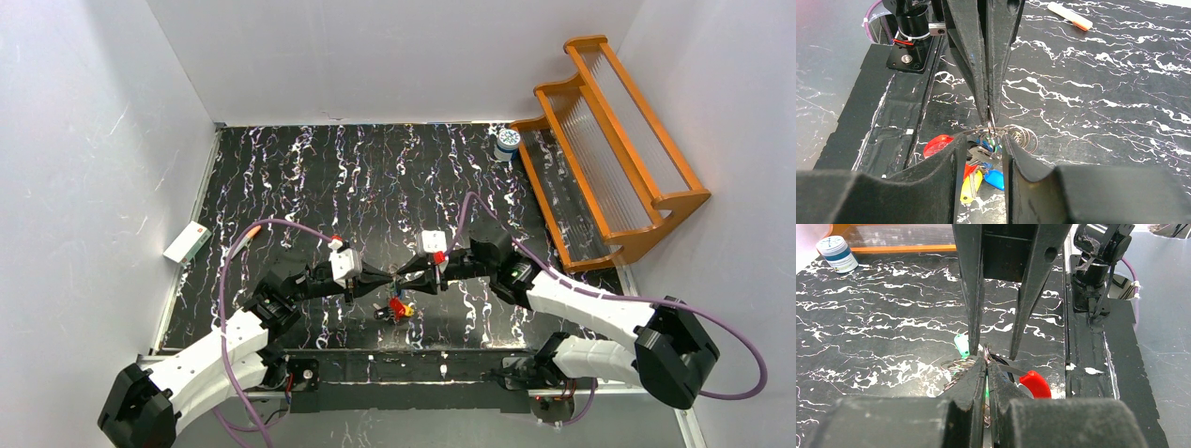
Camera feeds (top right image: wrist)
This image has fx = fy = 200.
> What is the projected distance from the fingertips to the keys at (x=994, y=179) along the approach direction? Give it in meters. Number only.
0.03
